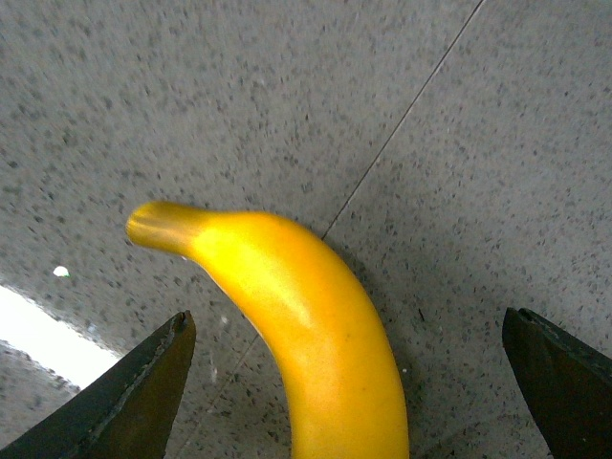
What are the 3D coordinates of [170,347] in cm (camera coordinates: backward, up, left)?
(-8.4, -2.5, 3.0)

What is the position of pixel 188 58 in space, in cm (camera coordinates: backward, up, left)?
(-15.9, 7.4, 5.0)

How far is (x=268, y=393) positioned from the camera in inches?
5.46

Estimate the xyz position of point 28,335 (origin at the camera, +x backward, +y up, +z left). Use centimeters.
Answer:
(-13.1, -3.5, 9.7)

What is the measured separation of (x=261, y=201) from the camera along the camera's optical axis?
0.152 meters

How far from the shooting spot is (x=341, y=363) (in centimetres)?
10.9

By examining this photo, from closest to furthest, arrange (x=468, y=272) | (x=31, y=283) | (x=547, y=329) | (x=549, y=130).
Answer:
(x=547, y=329) → (x=31, y=283) → (x=468, y=272) → (x=549, y=130)

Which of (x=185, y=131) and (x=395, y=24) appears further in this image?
(x=395, y=24)

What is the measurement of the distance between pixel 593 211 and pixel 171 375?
0.192 meters

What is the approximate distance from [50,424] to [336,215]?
0.115 metres

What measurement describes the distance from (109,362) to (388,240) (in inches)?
4.50

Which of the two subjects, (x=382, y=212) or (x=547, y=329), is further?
(x=382, y=212)

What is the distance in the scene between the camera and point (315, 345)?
4.32 inches

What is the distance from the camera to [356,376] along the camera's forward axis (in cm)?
10.9

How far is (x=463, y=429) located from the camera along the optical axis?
0.147m

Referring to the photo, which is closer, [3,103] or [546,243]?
[3,103]

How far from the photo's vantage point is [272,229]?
4.76 inches

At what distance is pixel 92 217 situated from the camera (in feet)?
0.464

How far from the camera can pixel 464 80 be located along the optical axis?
17.8cm

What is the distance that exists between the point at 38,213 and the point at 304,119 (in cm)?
10.9

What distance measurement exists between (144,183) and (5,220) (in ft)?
0.165

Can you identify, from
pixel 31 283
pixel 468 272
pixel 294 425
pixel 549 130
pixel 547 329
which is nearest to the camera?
pixel 547 329

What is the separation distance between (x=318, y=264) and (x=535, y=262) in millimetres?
108
